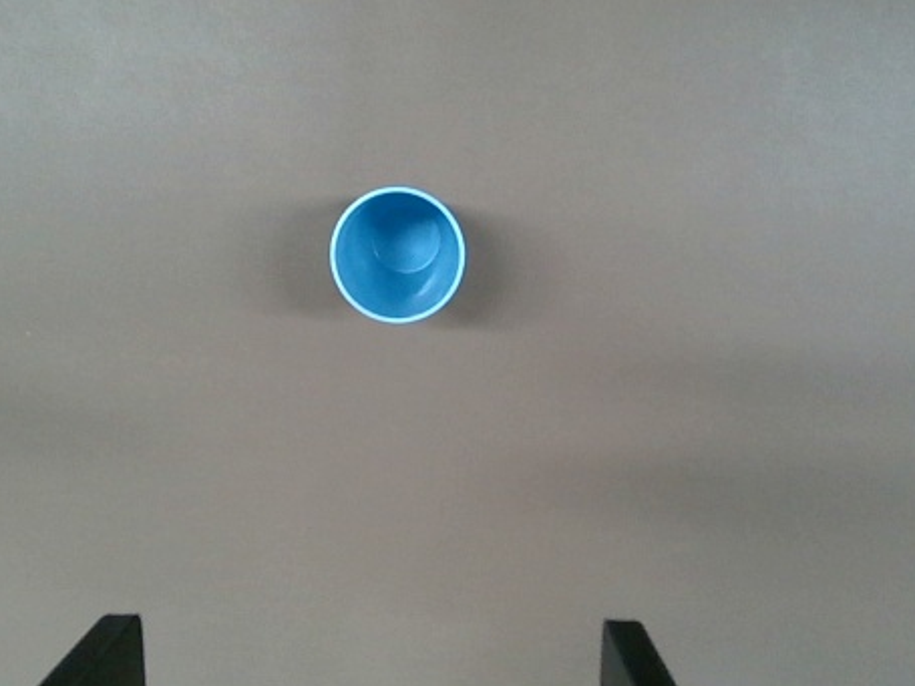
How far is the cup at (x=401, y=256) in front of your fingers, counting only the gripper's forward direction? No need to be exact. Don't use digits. Forty centimetres.
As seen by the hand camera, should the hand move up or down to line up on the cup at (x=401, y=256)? Up.
